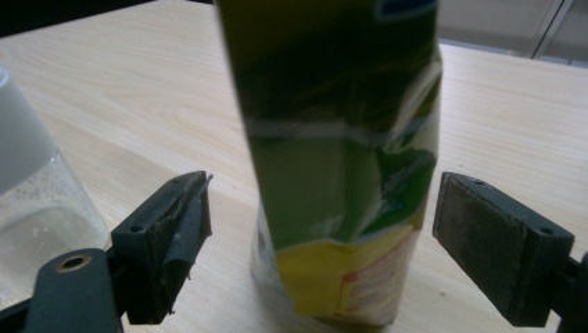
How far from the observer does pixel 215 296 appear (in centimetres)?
15.6

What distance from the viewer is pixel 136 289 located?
0.216 feet

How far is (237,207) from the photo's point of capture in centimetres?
20.2

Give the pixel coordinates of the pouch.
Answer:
(339, 172)

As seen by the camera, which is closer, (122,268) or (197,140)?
(122,268)

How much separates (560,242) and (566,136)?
10.80 inches

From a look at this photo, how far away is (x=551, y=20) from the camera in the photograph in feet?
3.747

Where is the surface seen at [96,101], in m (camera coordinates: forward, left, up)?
(0.311, 0.205, 0.067)

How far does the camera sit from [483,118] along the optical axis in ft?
0.931

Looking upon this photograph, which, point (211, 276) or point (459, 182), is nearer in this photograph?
point (459, 182)

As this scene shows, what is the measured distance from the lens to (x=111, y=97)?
1.041 ft

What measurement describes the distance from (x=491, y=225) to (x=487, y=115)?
261mm

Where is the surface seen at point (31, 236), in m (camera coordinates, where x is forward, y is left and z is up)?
(0.137, 0.120, -0.032)

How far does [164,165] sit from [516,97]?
0.352m

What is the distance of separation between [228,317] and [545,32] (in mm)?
1559

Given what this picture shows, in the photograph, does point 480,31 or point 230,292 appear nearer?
point 230,292

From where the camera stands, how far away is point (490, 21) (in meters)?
1.207

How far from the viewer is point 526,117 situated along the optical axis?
0.287 m
